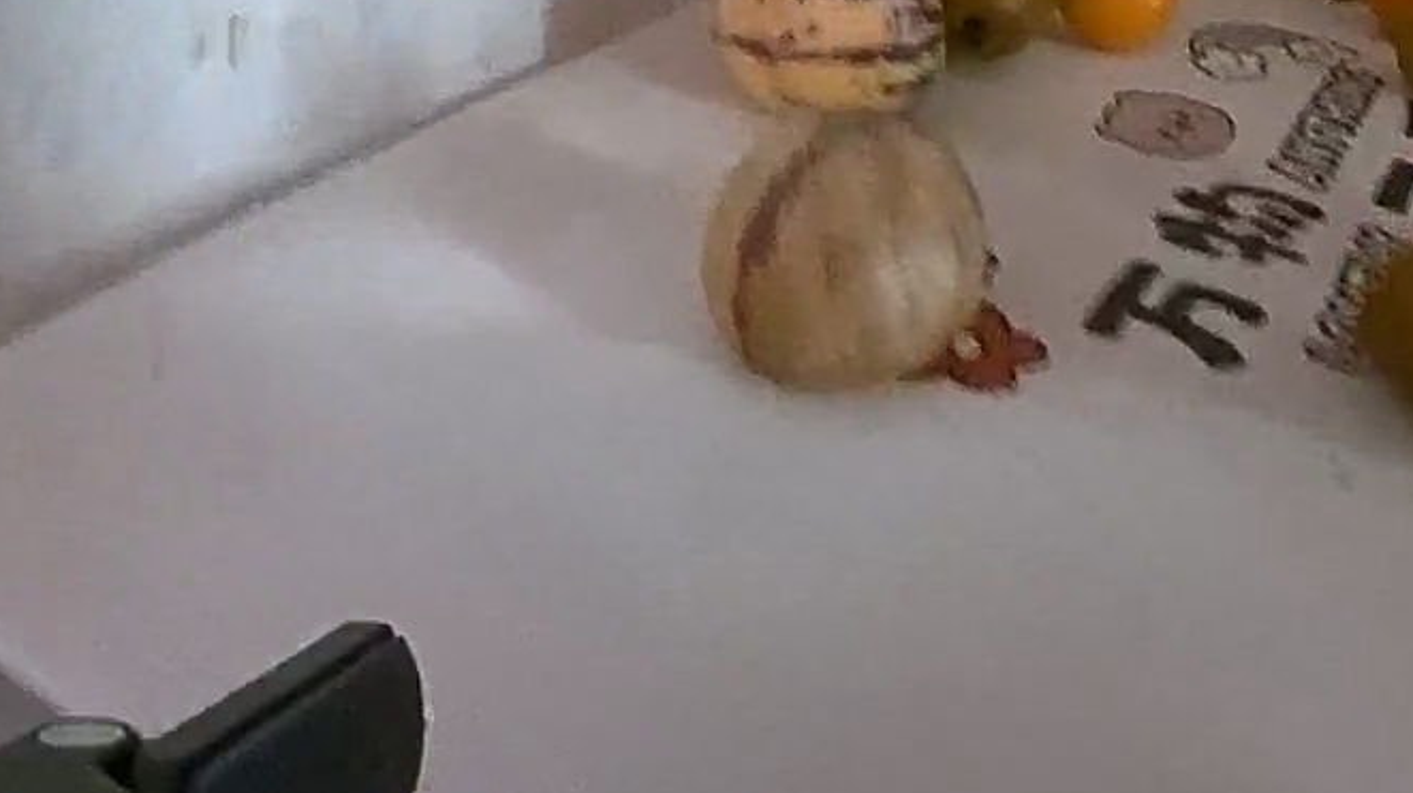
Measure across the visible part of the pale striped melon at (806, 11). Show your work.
Real size ≈ 5.1 cm
Endpoints: (715, 11), (943, 11)
Size in pixels = 943 − 715 = 228 px
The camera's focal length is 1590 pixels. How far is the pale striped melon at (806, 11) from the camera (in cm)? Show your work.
Distance = focal length × real size ÷ size in pixels = 1590 × 5.1 ÷ 228 = 35.6 cm
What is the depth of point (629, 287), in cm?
29.1
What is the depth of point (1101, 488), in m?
0.25
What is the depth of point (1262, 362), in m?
0.29
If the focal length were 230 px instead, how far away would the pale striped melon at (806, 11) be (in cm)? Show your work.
Distance = focal length × real size ÷ size in pixels = 230 × 5.1 ÷ 228 = 5.1 cm
